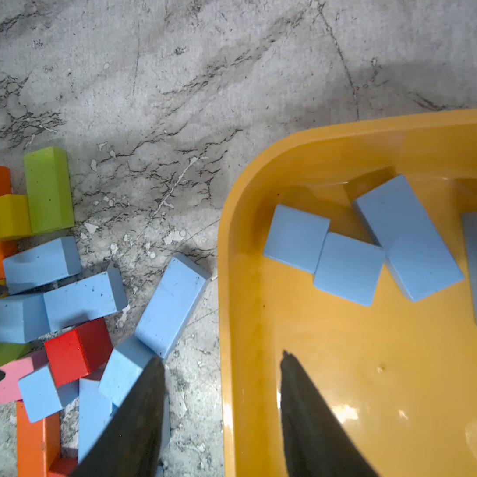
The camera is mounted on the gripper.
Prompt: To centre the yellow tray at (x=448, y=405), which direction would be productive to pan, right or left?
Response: Right

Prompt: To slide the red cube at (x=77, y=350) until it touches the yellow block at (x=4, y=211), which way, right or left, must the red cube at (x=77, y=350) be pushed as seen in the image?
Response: Left

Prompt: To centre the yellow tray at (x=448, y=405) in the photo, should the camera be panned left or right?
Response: Right

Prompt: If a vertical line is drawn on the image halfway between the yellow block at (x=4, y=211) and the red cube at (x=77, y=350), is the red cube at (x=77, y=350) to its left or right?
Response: Right

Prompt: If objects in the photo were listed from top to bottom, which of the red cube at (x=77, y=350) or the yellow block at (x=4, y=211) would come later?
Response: The red cube

